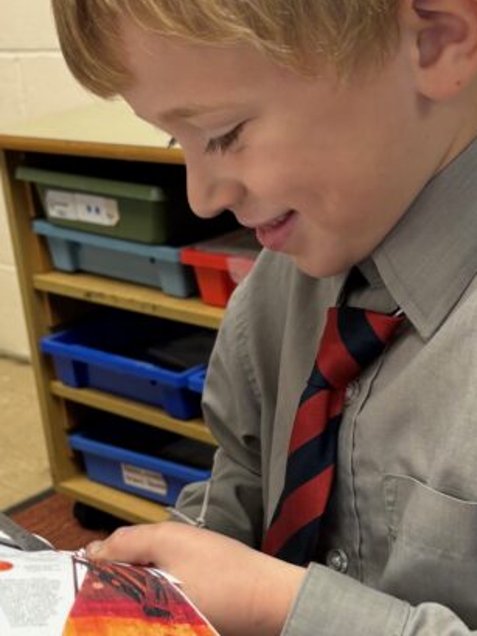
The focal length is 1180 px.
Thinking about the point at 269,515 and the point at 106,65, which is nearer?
the point at 106,65

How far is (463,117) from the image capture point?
0.68 meters

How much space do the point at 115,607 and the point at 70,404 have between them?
1639 mm

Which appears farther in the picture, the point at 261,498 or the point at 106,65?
the point at 261,498

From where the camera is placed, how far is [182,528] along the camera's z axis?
2.31ft

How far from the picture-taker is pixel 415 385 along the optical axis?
2.28 ft

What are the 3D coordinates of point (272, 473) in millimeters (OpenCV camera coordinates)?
(25, 113, 852)

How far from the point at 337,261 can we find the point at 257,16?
166mm

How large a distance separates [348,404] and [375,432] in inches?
1.2

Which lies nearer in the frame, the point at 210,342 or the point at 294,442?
the point at 294,442

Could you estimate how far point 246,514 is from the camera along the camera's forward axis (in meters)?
0.92

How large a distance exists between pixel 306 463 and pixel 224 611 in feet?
0.46

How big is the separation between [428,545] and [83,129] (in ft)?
4.50

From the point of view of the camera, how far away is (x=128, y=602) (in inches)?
23.5

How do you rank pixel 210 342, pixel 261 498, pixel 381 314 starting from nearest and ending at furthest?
1. pixel 381 314
2. pixel 261 498
3. pixel 210 342

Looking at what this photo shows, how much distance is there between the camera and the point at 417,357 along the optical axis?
697mm

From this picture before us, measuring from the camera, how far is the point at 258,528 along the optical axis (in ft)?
3.04

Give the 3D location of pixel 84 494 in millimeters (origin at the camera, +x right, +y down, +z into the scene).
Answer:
(-287, 330, 2171)

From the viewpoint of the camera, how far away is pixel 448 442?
0.67 m

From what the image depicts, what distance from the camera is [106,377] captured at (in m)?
2.09

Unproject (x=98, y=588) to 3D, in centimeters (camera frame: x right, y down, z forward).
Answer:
(-7, 14, 61)

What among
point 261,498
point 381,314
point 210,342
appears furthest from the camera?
point 210,342

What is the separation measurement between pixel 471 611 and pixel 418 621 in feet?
0.23
